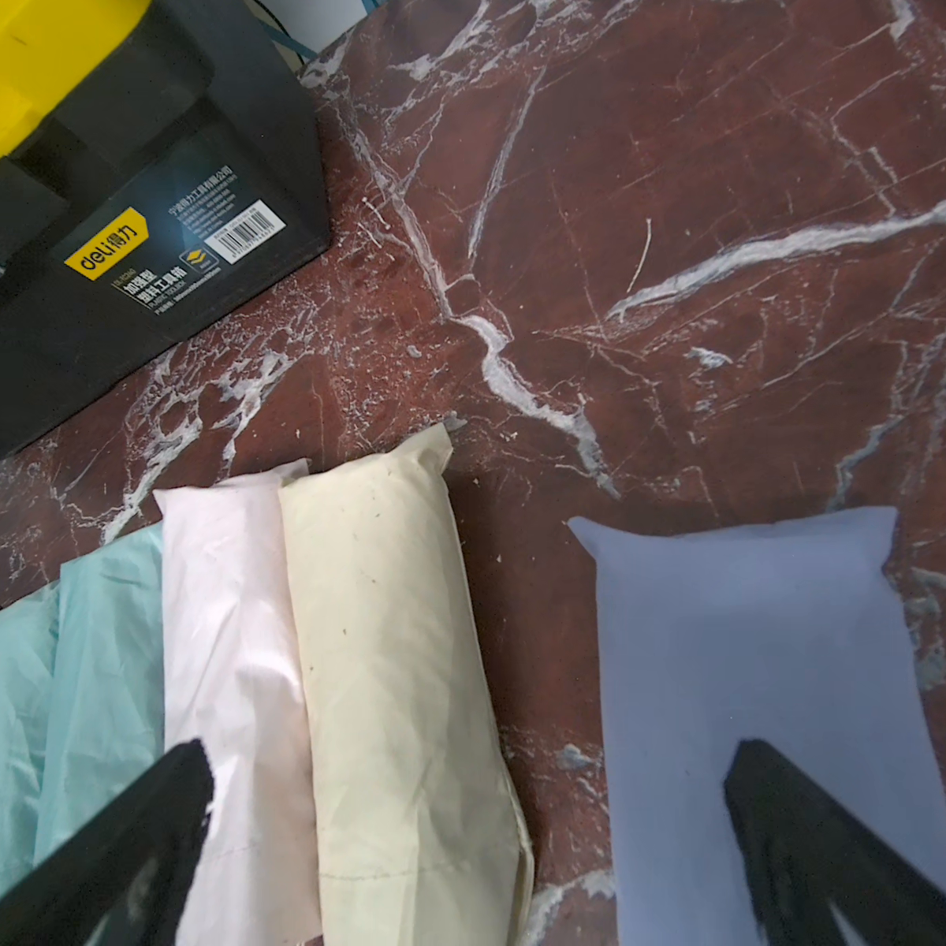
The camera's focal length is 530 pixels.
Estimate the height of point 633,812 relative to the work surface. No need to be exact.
35 mm
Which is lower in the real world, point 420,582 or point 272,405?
point 272,405
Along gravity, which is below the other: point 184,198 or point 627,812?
point 627,812
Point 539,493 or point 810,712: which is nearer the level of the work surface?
point 539,493
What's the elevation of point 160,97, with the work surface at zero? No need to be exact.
113 mm
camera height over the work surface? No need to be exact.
193 mm
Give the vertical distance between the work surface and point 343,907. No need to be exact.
47 mm
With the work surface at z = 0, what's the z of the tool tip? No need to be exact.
96 mm
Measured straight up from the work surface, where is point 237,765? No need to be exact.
45 mm
